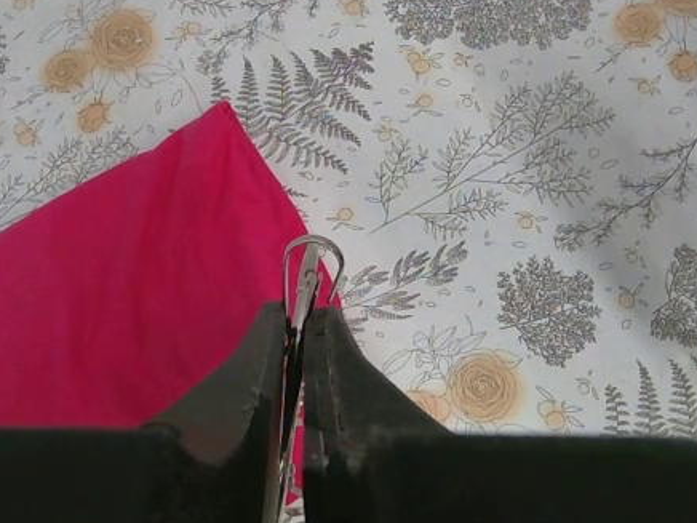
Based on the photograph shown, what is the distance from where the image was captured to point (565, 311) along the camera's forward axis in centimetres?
36.7

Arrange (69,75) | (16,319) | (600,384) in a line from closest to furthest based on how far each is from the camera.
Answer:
(16,319) < (600,384) < (69,75)

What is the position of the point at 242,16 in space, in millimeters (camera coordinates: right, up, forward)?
(-70, 160, 398)

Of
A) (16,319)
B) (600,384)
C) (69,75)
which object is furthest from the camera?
(69,75)

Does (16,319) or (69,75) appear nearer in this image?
(16,319)

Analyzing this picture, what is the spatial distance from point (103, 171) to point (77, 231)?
0.133 feet

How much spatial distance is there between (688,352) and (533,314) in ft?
0.292

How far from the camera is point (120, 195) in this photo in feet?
1.176

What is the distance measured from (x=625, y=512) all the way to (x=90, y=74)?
1.384 ft

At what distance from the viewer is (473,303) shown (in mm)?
367

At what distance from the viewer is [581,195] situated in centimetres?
38.0

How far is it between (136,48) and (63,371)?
209 mm

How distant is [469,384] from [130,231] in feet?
0.698

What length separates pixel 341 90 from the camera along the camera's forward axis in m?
0.390

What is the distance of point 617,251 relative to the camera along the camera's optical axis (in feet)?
1.227

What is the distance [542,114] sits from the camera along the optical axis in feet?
1.276

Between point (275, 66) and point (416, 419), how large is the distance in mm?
346

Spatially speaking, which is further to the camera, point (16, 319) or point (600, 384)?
point (600, 384)

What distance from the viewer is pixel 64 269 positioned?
347 mm

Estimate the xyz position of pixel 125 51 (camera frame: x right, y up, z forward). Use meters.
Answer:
(-0.145, 0.137, 0.392)

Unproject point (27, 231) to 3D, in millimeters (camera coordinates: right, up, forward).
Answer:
(-189, 18, 354)

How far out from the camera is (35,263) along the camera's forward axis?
34.7 cm
